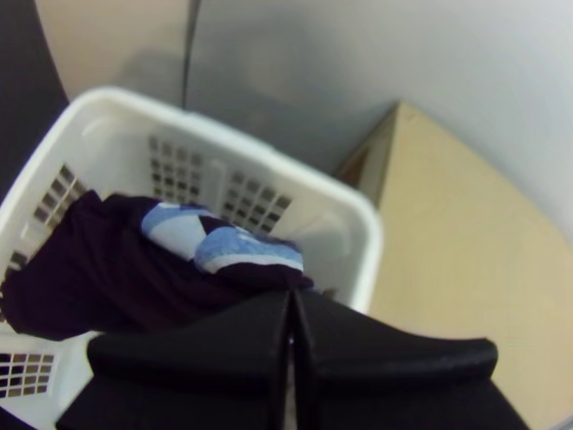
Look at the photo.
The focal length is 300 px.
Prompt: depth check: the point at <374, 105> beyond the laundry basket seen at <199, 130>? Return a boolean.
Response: true

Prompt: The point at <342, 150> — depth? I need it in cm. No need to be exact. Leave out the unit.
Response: 64

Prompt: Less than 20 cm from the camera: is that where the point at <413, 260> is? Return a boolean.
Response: false

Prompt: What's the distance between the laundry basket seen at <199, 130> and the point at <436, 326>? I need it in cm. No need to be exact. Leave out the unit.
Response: 37

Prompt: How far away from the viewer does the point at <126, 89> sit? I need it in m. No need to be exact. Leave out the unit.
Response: 0.70

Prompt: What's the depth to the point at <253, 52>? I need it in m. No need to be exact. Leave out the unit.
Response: 0.49

